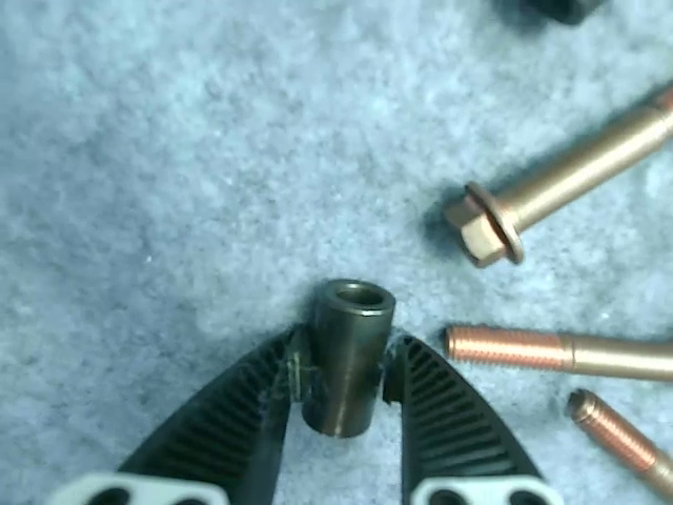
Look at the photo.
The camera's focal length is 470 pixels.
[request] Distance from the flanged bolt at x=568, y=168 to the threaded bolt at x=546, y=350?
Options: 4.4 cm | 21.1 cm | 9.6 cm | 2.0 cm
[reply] 4.4 cm
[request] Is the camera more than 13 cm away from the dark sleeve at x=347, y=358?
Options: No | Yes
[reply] No
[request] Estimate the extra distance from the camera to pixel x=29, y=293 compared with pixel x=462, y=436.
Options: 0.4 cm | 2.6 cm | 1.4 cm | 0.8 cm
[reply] 2.6 cm
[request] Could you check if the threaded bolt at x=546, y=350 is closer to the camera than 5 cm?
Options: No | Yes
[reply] No
